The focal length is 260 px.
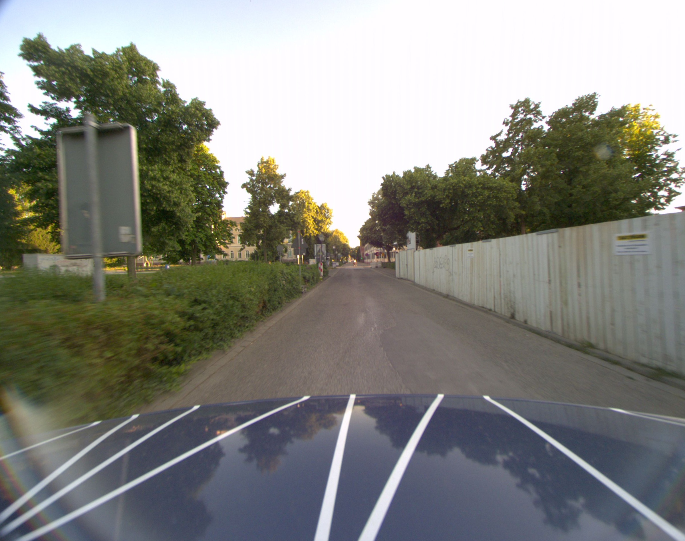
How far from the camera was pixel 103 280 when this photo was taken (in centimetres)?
715

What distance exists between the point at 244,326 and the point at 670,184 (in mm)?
29434

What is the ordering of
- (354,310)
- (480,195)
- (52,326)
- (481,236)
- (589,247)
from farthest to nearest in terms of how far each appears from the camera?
(481,236), (480,195), (354,310), (589,247), (52,326)

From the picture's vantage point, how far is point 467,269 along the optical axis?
340 inches

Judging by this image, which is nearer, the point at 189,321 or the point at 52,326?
the point at 52,326

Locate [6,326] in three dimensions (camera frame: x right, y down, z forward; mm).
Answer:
(-3440, 567, 2834)

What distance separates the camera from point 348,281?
2076cm

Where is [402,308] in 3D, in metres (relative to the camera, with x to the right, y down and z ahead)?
(2.10, 1.32, 9.08)

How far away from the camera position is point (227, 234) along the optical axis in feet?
97.3

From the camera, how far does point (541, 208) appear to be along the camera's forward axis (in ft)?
64.5

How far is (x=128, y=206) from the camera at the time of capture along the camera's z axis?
3200mm

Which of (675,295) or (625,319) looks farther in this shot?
(625,319)

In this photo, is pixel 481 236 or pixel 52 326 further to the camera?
pixel 481 236

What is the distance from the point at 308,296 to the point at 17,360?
1092 centimetres

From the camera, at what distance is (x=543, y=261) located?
4959mm

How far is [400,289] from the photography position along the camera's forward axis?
14651 millimetres

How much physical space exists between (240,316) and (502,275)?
6334mm

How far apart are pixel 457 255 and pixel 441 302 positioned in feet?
6.63

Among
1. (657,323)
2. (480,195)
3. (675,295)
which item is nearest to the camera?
(675,295)

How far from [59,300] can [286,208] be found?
1293 inches

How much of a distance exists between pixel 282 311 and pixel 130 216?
5699mm

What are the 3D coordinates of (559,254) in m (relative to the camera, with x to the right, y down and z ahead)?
(3.96, -0.30, 4.56)

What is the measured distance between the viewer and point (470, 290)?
8.37 meters
